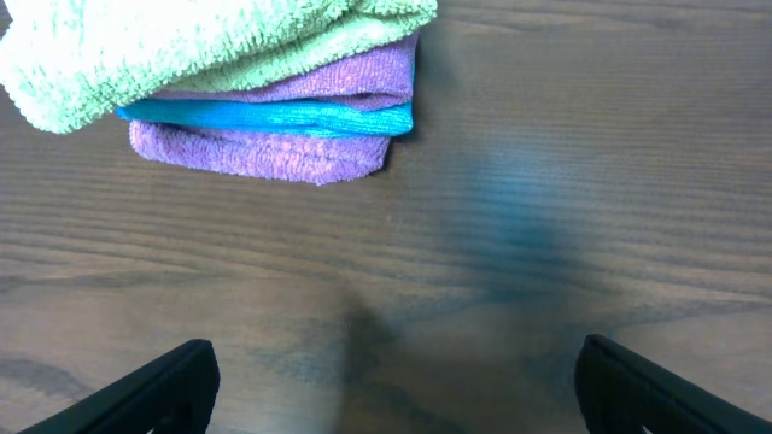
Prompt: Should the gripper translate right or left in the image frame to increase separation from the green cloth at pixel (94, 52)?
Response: right

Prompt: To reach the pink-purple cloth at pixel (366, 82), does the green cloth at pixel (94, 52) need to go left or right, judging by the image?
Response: right

